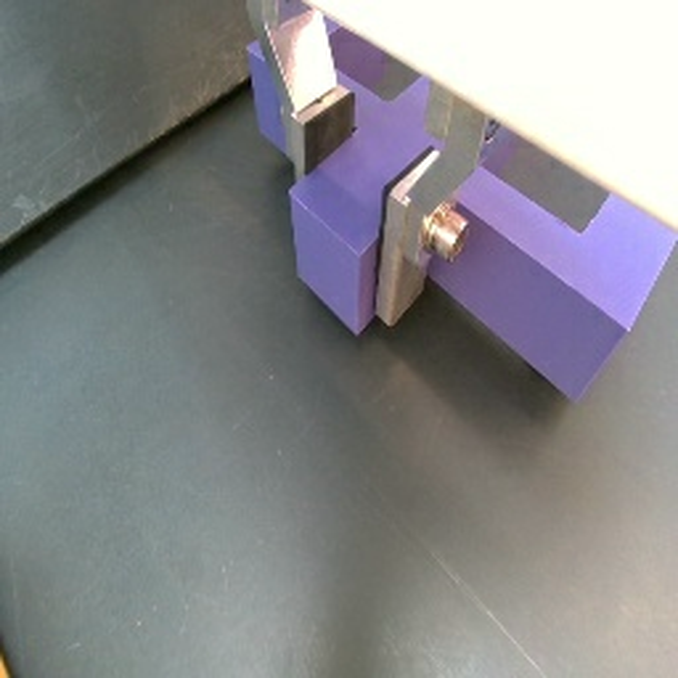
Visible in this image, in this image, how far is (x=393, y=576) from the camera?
0.12 m

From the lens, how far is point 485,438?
13.5 cm

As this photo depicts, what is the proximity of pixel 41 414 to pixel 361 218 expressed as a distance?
12.2 cm

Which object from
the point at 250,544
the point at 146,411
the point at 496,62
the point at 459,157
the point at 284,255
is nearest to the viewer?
the point at 496,62

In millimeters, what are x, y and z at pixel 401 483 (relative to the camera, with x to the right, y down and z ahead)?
(22, 33, 129)

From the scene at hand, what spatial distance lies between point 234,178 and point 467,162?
0.415 ft

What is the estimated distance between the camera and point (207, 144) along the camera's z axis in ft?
0.68

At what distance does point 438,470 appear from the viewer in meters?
0.13

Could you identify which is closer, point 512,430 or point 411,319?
point 512,430

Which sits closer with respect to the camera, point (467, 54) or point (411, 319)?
point (467, 54)

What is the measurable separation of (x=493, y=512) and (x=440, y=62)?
9.6 cm

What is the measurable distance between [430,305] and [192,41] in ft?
0.50

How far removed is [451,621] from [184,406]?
0.321 feet

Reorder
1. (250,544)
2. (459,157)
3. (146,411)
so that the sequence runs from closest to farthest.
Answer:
1. (459,157)
2. (250,544)
3. (146,411)

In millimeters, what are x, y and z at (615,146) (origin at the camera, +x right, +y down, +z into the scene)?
(42, -21, 60)

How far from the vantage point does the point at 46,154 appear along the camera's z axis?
0.568 ft

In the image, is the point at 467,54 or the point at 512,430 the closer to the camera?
the point at 467,54

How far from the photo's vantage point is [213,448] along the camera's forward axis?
0.14m

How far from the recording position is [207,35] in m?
0.21

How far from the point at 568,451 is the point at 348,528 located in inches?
2.89

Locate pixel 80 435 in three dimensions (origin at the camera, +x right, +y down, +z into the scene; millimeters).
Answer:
(-85, 24, 139)

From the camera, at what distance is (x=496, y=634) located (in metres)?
0.11

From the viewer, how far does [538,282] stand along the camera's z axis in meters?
0.13
